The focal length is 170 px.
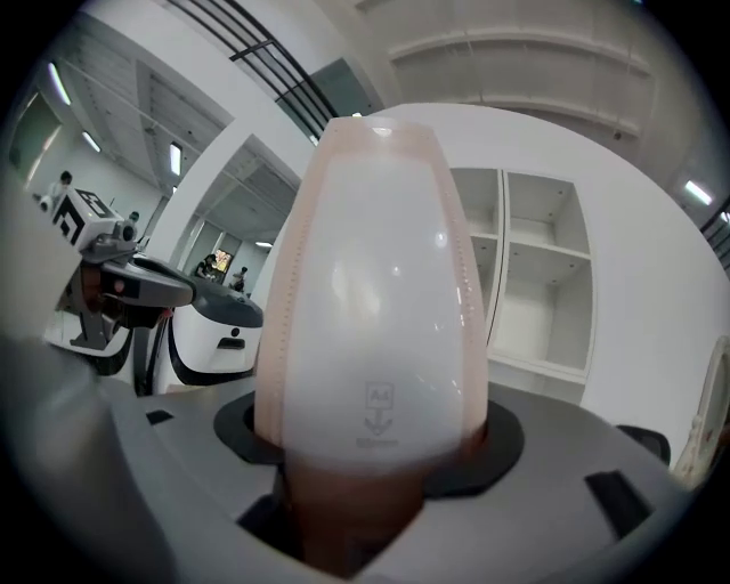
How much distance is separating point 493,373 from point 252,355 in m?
1.17

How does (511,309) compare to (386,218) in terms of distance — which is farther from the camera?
(511,309)

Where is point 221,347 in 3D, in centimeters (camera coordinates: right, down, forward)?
(-73.4, 29.1, 70.1)

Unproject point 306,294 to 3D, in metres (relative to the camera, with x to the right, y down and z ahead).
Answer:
(-0.027, 0.002, 0.074)

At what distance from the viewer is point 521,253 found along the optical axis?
0.37m

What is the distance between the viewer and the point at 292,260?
3.11 inches

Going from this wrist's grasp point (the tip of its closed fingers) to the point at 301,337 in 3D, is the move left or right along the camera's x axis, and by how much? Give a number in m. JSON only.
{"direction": "left", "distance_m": 0.020}

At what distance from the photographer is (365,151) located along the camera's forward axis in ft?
0.31

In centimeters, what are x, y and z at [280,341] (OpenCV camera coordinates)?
(-3.7, 2.2, 6.7)

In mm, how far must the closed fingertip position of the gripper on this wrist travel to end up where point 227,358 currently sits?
1011

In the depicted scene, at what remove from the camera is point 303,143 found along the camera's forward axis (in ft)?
4.55

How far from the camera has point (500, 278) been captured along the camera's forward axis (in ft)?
1.18

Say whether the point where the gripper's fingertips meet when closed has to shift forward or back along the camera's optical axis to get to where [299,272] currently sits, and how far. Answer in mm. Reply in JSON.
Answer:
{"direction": "back", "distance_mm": 29}

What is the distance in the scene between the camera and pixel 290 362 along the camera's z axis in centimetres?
6.4

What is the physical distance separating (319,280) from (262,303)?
1.33m

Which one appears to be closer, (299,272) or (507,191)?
(299,272)

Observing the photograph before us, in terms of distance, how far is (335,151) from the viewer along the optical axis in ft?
0.31

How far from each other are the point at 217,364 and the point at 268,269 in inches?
32.19

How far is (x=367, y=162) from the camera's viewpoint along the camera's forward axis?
3.67 inches

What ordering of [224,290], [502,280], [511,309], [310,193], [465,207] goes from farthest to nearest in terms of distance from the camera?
[224,290] → [465,207] → [511,309] → [502,280] → [310,193]

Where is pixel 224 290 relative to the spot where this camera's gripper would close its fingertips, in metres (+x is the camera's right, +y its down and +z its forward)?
(-0.778, -0.052, 0.688)

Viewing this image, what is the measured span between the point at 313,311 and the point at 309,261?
2.4 cm

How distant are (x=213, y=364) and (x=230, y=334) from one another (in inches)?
7.04

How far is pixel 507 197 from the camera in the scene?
394mm

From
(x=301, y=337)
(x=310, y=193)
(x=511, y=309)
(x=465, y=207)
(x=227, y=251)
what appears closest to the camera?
(x=301, y=337)

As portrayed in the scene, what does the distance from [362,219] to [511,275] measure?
628 mm

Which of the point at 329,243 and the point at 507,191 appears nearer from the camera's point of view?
the point at 329,243
